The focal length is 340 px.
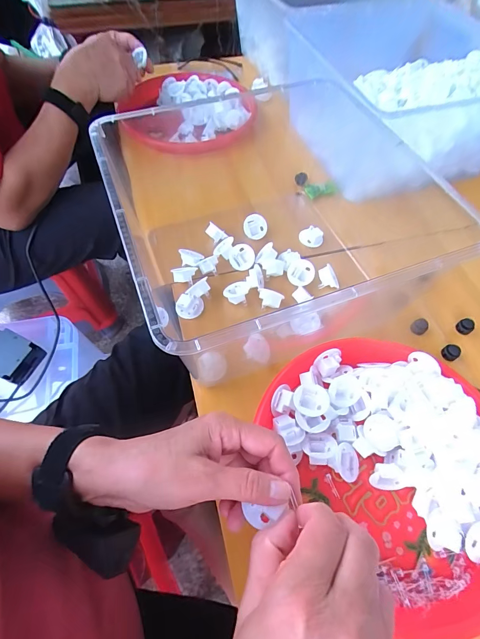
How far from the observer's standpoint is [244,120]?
583mm

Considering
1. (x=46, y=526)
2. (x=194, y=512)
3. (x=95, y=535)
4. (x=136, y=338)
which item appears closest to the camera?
(x=95, y=535)

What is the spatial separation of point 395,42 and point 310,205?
410mm

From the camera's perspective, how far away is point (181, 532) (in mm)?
680

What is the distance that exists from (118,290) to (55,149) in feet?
1.93

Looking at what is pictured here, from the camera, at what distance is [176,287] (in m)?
0.43

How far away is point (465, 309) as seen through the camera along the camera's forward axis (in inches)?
15.90

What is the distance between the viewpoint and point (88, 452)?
0.23 metres

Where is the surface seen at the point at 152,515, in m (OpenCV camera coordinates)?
(-0.176, 0.394, 0.686)

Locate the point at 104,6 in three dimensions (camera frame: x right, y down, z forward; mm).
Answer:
(-269, -624, 678)

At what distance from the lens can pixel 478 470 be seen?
299mm

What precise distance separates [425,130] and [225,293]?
1.228 ft

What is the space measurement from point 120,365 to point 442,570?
399 millimetres

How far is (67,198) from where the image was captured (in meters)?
0.54

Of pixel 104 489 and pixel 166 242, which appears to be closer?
pixel 104 489

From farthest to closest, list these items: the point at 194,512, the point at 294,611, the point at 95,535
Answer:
the point at 194,512 > the point at 95,535 > the point at 294,611

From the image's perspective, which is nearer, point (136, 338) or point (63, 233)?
point (136, 338)

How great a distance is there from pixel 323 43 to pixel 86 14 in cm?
51.2

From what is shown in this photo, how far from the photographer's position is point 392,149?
48.3 cm

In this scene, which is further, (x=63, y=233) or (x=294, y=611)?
(x=63, y=233)

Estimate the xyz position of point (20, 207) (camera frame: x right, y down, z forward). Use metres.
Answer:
(-0.307, -0.156, 0.475)

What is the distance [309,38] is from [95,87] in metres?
0.39

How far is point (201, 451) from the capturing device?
0.751 ft
